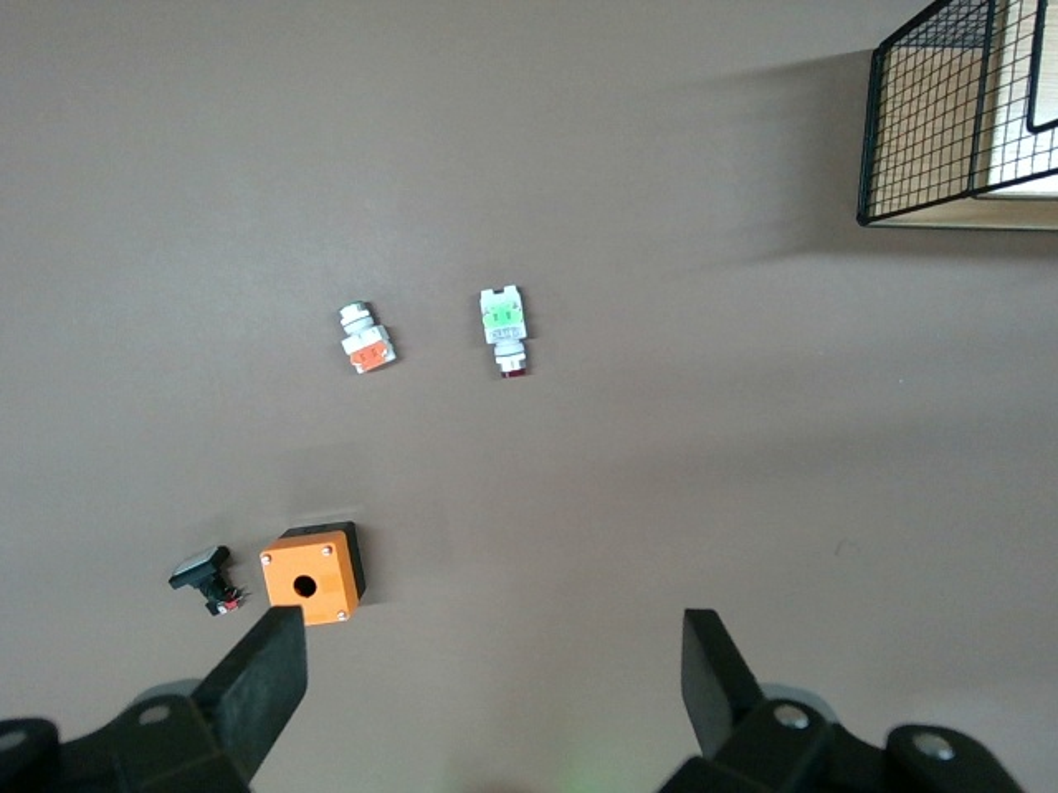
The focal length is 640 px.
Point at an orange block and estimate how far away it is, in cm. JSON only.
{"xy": [314, 570], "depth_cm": 58.9}
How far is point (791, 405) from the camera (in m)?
0.630
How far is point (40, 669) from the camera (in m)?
0.671
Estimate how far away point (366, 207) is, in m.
0.602
